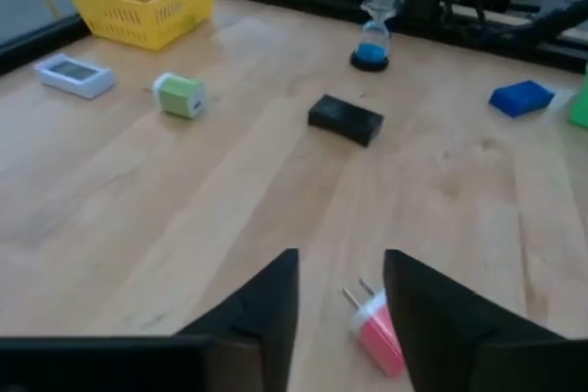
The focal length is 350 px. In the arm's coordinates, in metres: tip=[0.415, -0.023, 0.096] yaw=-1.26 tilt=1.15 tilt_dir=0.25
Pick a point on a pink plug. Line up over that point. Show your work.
Pink plug: pixel (376, 328)
Going straight down, the gripper lands at: (304, 377)
Error right in the image ≈ 0.032 m
Error up in the image ≈ 0.015 m
Image right, in the arm's axes = (cos(yaw), sin(yaw)) = (cos(-1.26), sin(-1.26)) = (0.306, -0.952)
Image up, in the arm's axes = (-sin(yaw), cos(yaw)) = (0.952, 0.306)
Move = error right × image right + error up × image up = 0.032 × (0.306, -0.952) + 0.015 × (0.952, 0.306) = (0.024, -0.026) m
Goal = tip + move = (0.415, -0.023) + (0.024, -0.026) = (0.439, -0.049) m
Length of the move = √(0.024² + (-0.026)²) = 0.035 m
Lined up before moving (within 0.02 m)? 0.035 ≥ 0.02, so no
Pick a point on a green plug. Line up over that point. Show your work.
Green plug: pixel (180, 94)
Going straight down, the gripper lands at: (304, 377)
Error right in the image ≈ -0.112 m
Error up in the image ≈ 0.214 m
Image right, in the arm's axes = (cos(yaw), sin(yaw)) = (cos(-1.26), sin(-1.26)) = (0.306, -0.952)
Image up, in the arm's axes = (-sin(yaw), cos(yaw)) = (0.952, 0.306)
Move = error right × image right + error up × image up = -0.112 × (0.306, -0.952) + 0.214 × (0.952, 0.306) = (0.169, 0.172) m
Goal = tip + move = (0.415, -0.023) + (0.169, 0.172) = (0.584, 0.149) m
Length of the move = √(0.169² + 0.172²) = 0.241 m
Lined up before moving (within 0.02 m)? 0.241 ≥ 0.02, so no
